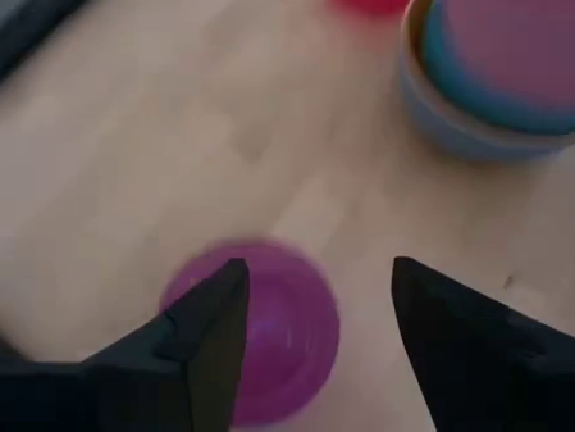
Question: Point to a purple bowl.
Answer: (272,323)

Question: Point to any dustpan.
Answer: Not in the image

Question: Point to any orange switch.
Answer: Orange switch not found

